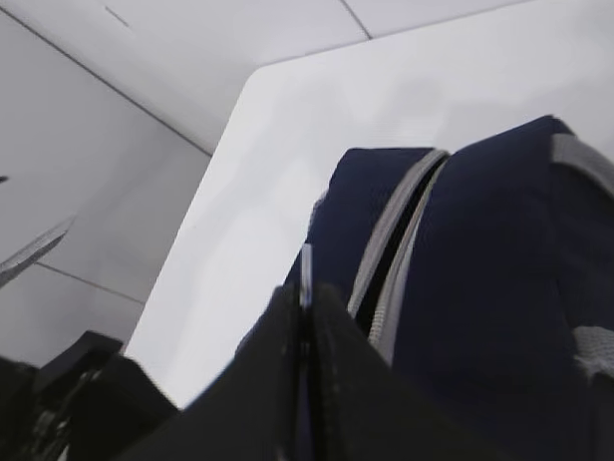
<question>The point at (232, 53) or the point at (91, 171), farther from camera? Use a full sentence.</question>
<answer>Between the point at (232, 53) and the point at (91, 171), the object deeper in the scene is the point at (91, 171).</answer>
<question>What's the camera's distance to the point at (382, 15)? Use a full sentence.</question>
<answer>Seen from the camera, the point at (382, 15) lies at a depth of 62.4 cm.</answer>
<question>how much farther is the point at (346, 93) compared to the point at (393, 142)
Use a full sentence.</question>
<answer>Measured from the camera, the point at (346, 93) sits behind the point at (393, 142) by 9.5 cm.</answer>
<question>What is the depth value of the point at (2, 66)? Use a full sentence.</question>
<answer>Relative to the camera, the point at (2, 66) sits at a depth of 93.6 cm.</answer>
<question>The point at (133, 28) is how far from the camera? Use a full sentence.</question>
<answer>The camera sees the point at (133, 28) at a depth of 86.6 cm.</answer>
<question>What distance is there between the point at (232, 53) and the point at (346, 93)? Use a full sentence.</question>
<answer>The distance from the point at (232, 53) to the point at (346, 93) is 27.9 cm.</answer>
<question>How much is the distance from the point at (393, 142) to the point at (382, 15)? Use a full sentence.</question>
<answer>Between the point at (393, 142) and the point at (382, 15), the distance is 18.8 cm.</answer>
